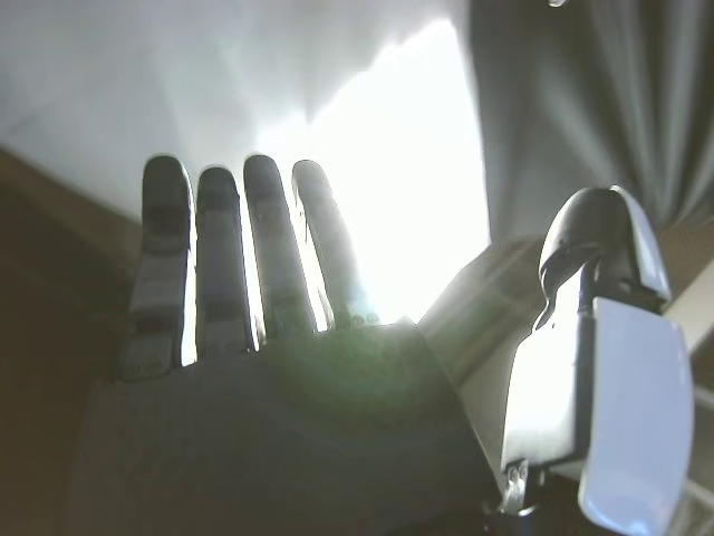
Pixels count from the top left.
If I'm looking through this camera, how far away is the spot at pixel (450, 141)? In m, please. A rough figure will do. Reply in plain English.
Relative to the camera, the spot at pixel (450, 141) sits at a depth of 0.53 m.
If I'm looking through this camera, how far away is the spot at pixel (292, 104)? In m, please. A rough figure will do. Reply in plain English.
Relative to the camera, the spot at pixel (292, 104) sits at a depth of 0.39 m.
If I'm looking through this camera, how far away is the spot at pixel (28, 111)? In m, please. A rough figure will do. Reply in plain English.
Relative to the camera, the spot at pixel (28, 111) sits at a depth of 0.30 m.
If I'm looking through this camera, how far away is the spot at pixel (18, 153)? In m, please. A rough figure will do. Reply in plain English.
Relative to the camera, the spot at pixel (18, 153) sits at a depth of 0.30 m.
